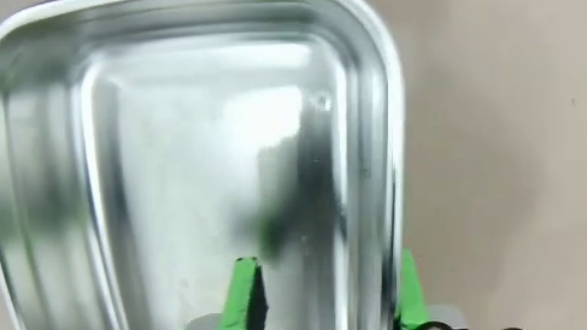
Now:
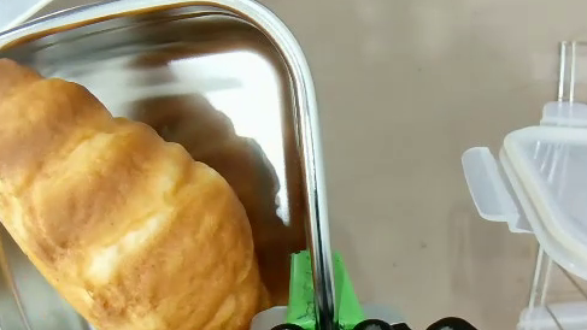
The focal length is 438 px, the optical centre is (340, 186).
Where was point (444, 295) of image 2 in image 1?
out of view
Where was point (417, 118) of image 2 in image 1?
[552, 158]
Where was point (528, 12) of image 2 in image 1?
out of view
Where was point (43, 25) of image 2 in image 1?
moved
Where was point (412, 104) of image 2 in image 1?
[548, 134]
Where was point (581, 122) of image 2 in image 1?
out of view
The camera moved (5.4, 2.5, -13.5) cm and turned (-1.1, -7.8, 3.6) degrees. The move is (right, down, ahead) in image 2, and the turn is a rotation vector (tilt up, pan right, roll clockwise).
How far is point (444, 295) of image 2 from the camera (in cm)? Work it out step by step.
In image 1: out of view, so can't triangulate
Depth ≈ 31.0 cm
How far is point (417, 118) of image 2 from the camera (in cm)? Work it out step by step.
In image 1: (552, 158)
Lens distortion: too large to triangulate
Depth ≈ 28.3 cm
